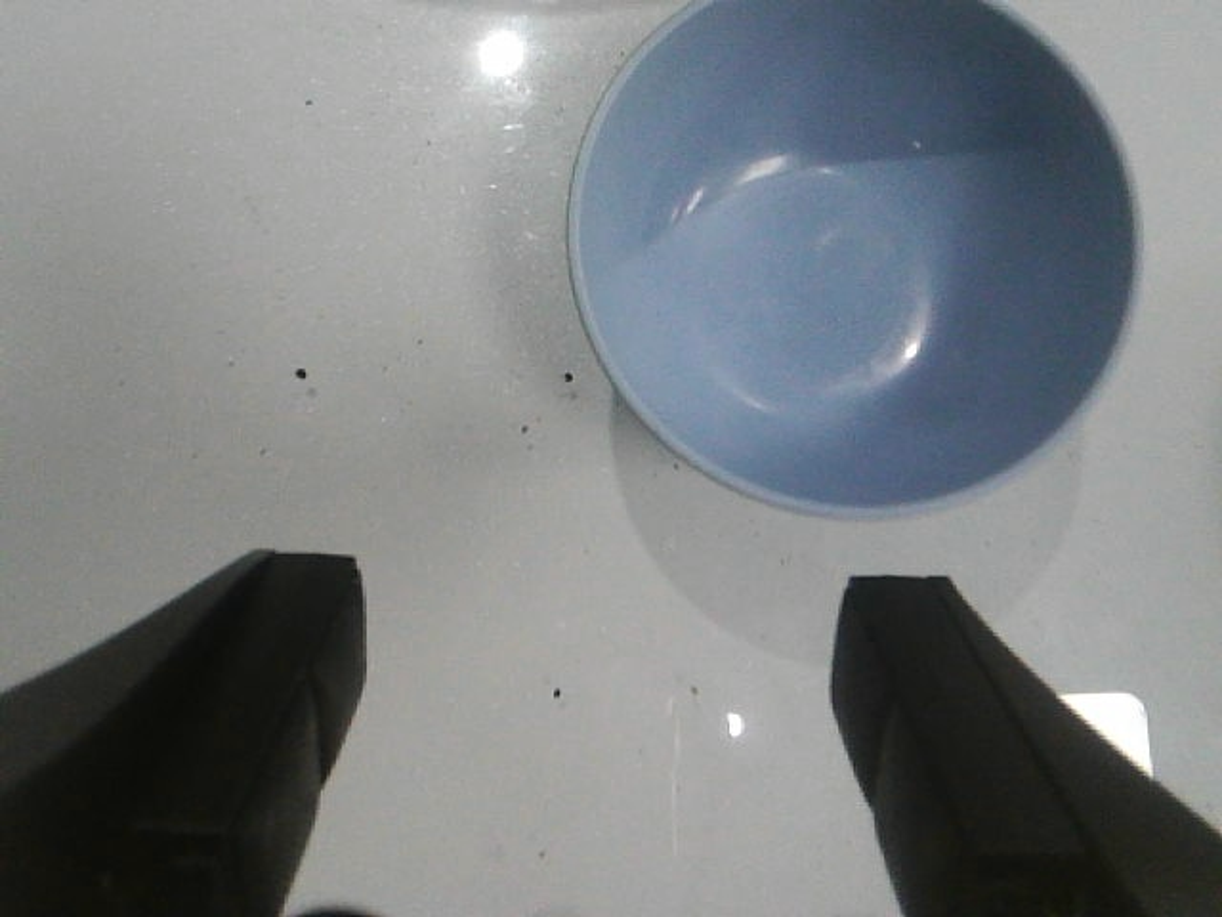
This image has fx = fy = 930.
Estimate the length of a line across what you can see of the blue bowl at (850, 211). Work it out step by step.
Physical size ≈ 13.1 cm
Edge pixels: (569, 256), (1133, 256)
Apparent size = 1133 - 569 = 564 px
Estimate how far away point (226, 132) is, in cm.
28.4
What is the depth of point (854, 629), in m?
0.103
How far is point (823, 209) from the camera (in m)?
0.274
